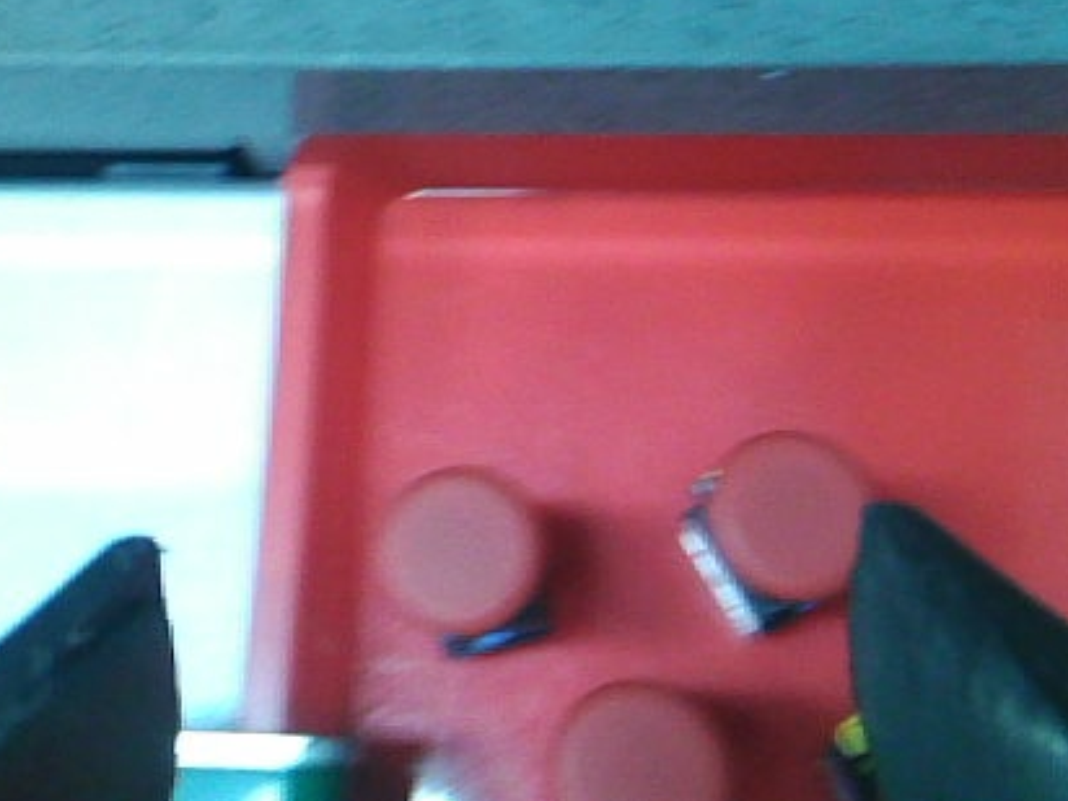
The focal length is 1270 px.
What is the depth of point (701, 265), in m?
0.386
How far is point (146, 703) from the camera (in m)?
0.104
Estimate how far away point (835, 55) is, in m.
0.302
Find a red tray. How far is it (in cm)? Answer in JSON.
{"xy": [1061, 338], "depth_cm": 36.8}
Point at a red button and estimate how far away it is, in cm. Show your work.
Location: (462, 548)
Endpoints: (403, 493), (520, 611)
Size in the image = √((520 − 403)² + (611 − 493)²) = 166 px
Actual size ≈ 3.7 cm
Distance = focal length × actual size / size in the image = 1270 × 3.7 / 166 = 28.3 cm
